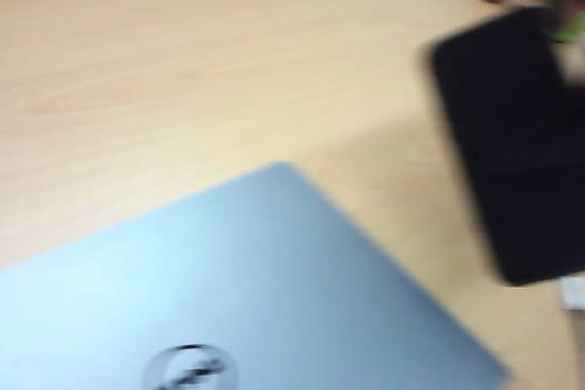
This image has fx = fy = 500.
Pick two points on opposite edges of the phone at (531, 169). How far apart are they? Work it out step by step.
Actual size ≈ 16.0 cm
Opposite edges: (478, 28), (571, 272)
Size in pixels = √((571 - 478)² + (272 - 28)²) = 261 px
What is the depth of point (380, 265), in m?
0.350
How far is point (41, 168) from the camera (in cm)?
36.0
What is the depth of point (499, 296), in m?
0.384
